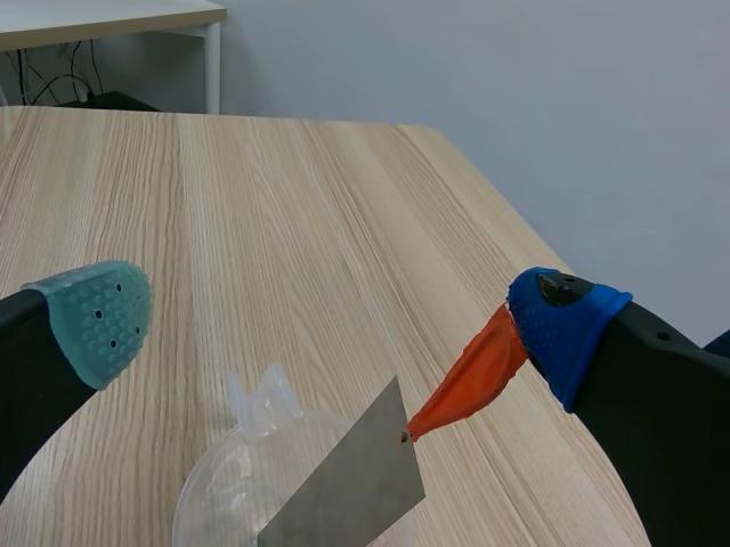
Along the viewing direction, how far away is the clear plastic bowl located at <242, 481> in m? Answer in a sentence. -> Looking through the camera, the clear plastic bowl located at <242, 481> is about 0.260 m away.
